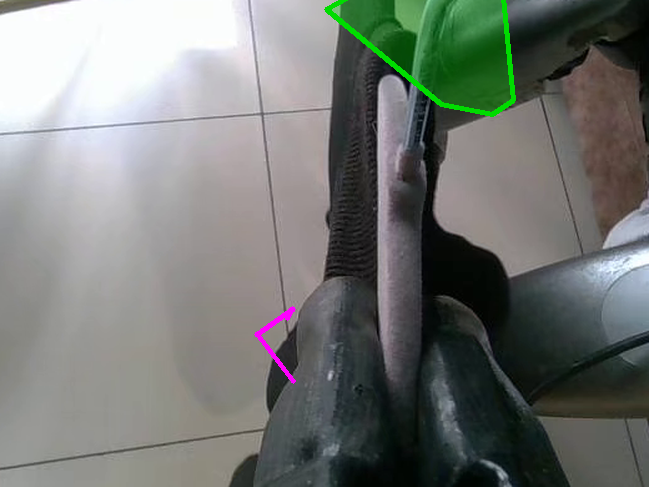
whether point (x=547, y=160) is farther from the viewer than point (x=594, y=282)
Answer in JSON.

{"value": true}

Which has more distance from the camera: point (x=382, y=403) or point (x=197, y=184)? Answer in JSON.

{"value": "point (x=197, y=184)"}

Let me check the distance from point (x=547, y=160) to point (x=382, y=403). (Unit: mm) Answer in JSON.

{"value_mm": 1000}

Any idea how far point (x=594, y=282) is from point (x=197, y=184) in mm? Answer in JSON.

{"value_mm": 723}

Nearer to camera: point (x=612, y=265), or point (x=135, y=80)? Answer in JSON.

{"value": "point (x=612, y=265)"}

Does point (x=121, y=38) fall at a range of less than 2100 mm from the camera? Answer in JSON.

{"value": true}

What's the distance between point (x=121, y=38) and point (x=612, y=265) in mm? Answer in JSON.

{"value_mm": 945}

